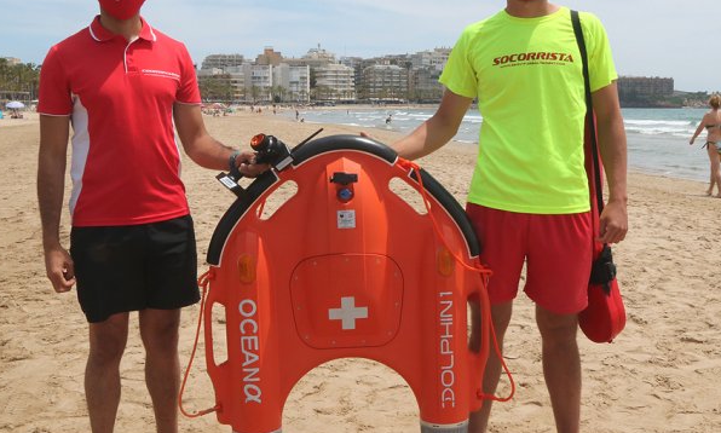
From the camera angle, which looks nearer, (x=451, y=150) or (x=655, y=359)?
(x=655, y=359)

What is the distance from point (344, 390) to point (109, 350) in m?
1.59

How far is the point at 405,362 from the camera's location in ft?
9.17

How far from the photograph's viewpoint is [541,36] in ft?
9.27

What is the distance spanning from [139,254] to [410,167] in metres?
1.12

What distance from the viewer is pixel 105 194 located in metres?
2.82

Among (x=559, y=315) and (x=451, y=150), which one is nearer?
(x=559, y=315)

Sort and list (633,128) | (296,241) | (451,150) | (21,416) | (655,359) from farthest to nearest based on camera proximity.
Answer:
(633,128) → (451,150) → (655,359) → (21,416) → (296,241)

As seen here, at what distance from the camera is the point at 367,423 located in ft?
12.3

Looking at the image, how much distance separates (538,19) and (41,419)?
3.13 m

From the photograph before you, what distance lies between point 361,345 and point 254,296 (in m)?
0.45

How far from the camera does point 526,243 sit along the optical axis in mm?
2903

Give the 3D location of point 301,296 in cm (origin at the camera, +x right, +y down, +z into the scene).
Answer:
(-22, 30, 274)

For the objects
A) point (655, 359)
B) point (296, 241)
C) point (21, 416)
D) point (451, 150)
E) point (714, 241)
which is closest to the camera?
point (296, 241)

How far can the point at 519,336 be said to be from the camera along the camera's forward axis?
500 centimetres

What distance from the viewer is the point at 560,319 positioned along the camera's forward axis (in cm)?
300

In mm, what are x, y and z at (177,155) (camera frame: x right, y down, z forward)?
(-745, -250, 2991)

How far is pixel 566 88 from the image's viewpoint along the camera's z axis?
2.83 m

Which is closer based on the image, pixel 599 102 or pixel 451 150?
pixel 599 102

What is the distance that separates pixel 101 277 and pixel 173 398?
68cm

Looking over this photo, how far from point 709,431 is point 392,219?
2126mm

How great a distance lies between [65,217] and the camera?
30.2 feet

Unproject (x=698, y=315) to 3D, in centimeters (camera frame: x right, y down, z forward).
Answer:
(262, 77, 547)
